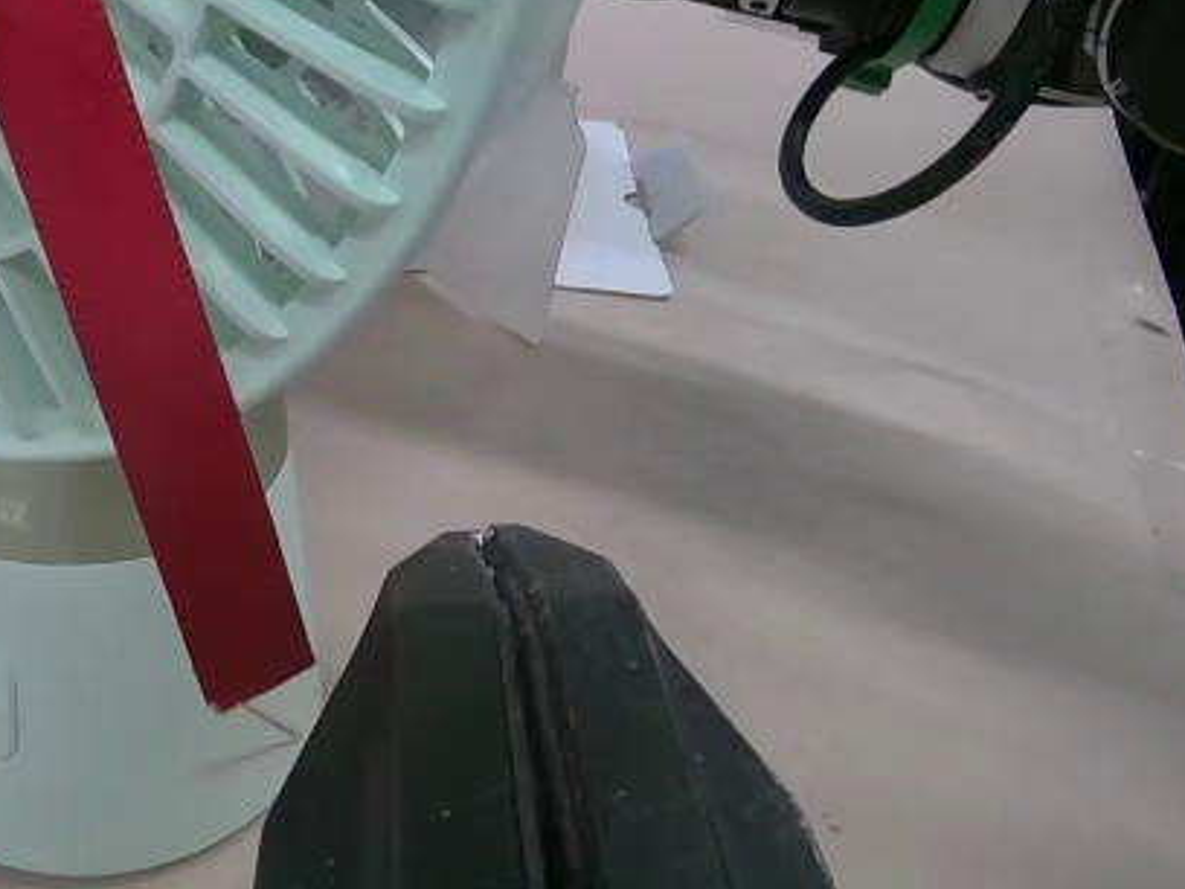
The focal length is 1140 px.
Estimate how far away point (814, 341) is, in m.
0.365
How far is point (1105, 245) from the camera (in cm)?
46.2
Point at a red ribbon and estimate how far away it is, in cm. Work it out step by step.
Position in the image: (97, 262)
Edge pixels: (44, 257), (169, 209)
Apparent size = √((169 - 44)² + (257 - 209)²) = 134 px
True size ≈ 1.1 cm
Distance = focal length × true size / apparent size = 1140 × 1.1 / 134 = 9.4 cm
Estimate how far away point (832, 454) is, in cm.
32.1
